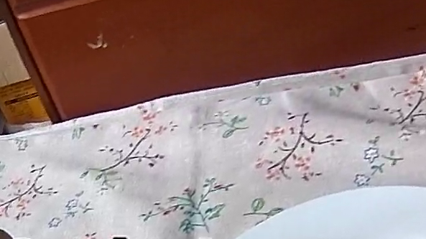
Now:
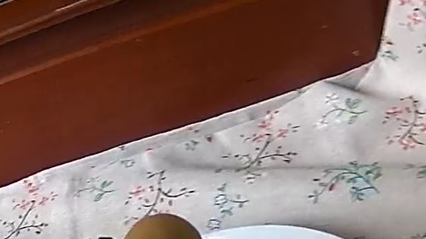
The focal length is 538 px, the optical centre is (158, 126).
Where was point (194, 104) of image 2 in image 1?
[344, 46]
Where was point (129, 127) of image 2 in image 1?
[268, 61]
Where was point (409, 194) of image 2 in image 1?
out of view
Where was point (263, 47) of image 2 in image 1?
out of view
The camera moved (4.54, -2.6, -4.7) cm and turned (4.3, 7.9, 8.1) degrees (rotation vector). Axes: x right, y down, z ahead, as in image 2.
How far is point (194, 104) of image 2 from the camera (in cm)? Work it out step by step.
In image 1: (344, 46)
Lens distortion: too large to triangulate
Depth by eye ≈ 43.3 cm
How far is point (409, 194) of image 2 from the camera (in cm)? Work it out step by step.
In image 1: out of view, so can't triangulate
Depth by eye ≈ 31.0 cm
